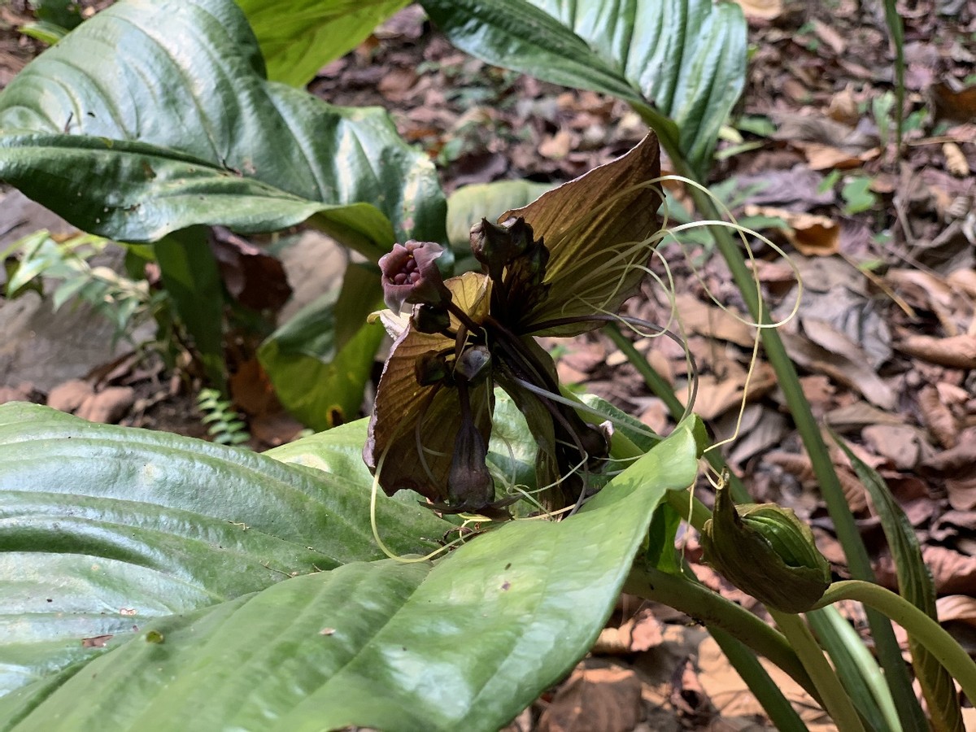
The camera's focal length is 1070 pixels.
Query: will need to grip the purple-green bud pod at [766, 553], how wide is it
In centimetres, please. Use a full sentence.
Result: The breadth of the purple-green bud pod at [766, 553] is about 4 centimetres.
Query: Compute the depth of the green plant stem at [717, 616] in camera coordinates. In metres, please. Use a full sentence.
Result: Looking through the camera, the green plant stem at [717, 616] is about 0.50 metres away.
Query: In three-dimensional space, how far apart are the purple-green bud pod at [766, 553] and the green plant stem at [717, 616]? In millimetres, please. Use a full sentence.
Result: The estimated distance from the green plant stem at [717, 616] to the purple-green bud pod at [766, 553] is 90 millimetres.
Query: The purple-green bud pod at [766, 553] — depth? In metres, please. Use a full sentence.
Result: The z-distance from the camera to the purple-green bud pod at [766, 553] is 0.42 metres.
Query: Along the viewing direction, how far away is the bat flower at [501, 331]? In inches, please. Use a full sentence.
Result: The bat flower at [501, 331] is at a depth of 19 inches.
